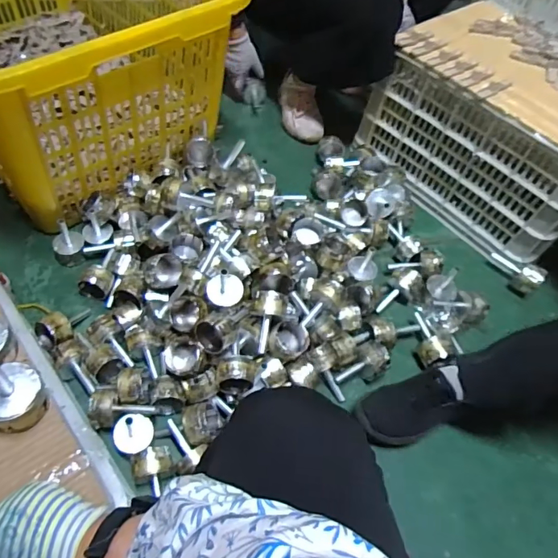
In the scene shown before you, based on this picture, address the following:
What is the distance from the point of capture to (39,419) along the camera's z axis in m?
0.457

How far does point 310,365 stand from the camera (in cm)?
81.1

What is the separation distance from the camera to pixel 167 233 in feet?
2.958

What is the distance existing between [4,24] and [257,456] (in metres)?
1.431

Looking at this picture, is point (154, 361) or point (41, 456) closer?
point (41, 456)

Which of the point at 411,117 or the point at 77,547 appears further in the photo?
the point at 411,117

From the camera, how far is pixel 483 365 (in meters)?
0.750

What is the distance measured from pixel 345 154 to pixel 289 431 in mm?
911

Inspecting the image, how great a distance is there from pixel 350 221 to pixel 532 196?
1.130ft

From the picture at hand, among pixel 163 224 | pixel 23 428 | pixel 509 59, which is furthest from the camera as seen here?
pixel 509 59

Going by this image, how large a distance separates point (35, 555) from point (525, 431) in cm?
82.0

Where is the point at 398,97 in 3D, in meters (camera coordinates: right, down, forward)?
(0.260, -0.404, 1.069)

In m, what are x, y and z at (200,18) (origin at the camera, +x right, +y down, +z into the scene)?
(-0.140, -0.453, 0.795)

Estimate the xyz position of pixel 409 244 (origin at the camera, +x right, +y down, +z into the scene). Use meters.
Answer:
(0.274, -0.073, 1.025)

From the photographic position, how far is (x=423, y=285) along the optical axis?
97.1cm

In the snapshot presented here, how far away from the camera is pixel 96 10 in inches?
50.28

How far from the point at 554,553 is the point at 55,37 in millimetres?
1603

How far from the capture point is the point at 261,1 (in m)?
1.118

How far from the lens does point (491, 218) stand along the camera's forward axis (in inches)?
41.32

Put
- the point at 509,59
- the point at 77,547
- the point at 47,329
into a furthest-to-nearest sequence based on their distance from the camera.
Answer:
the point at 509,59, the point at 47,329, the point at 77,547

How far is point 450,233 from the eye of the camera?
112.6cm

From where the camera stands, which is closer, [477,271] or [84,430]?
[84,430]

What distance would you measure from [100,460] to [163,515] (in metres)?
0.173
